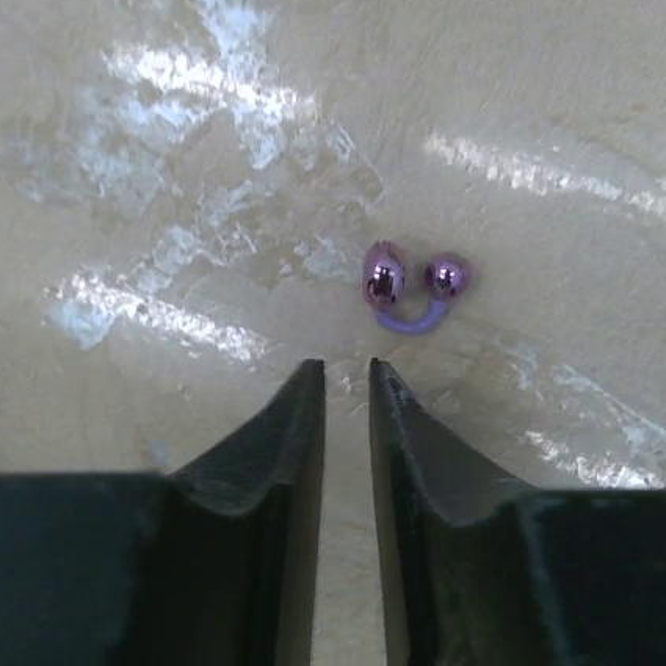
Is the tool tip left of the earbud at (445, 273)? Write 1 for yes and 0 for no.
1
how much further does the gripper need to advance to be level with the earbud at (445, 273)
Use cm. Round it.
3 cm.
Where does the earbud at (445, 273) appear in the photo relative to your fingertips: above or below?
Above.
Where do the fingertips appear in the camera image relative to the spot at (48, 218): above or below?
Below.
